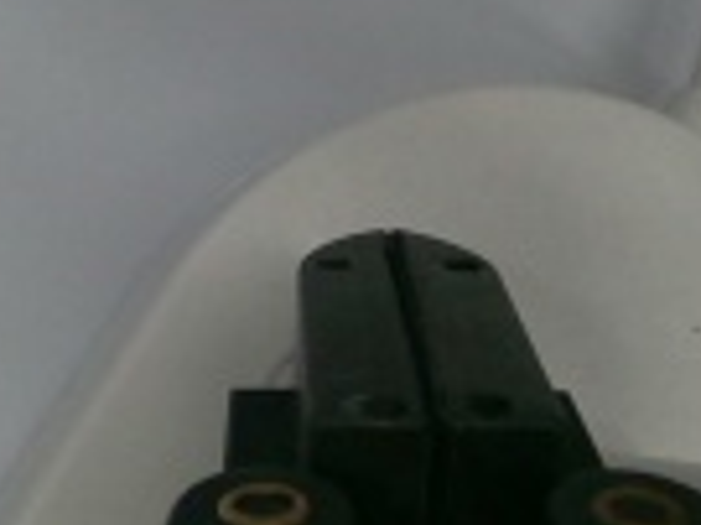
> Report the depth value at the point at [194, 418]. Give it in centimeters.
It's 11.4 centimeters away.
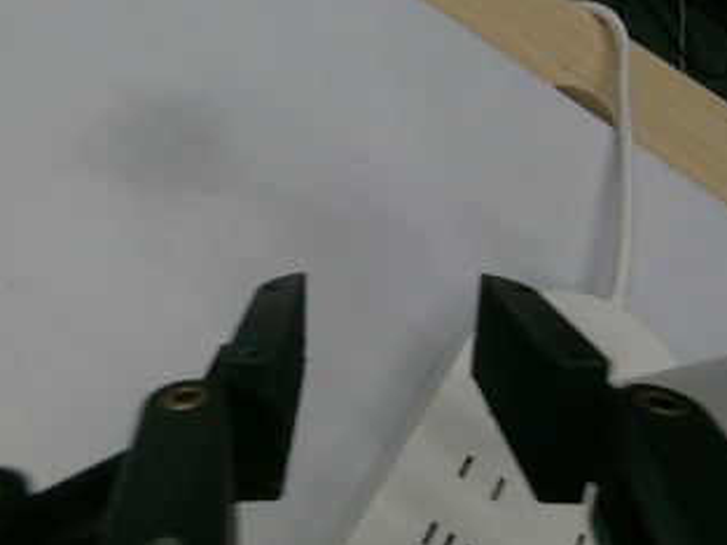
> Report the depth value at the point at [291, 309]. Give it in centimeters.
It's 8.8 centimeters away.
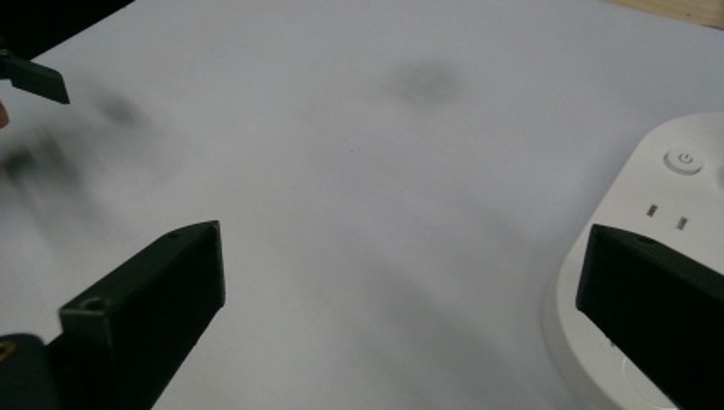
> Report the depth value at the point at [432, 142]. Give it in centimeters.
It's 26.4 centimeters away.
